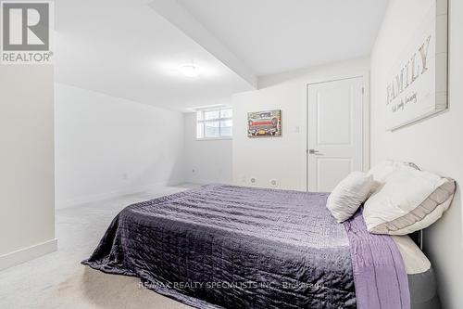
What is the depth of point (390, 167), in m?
1.560
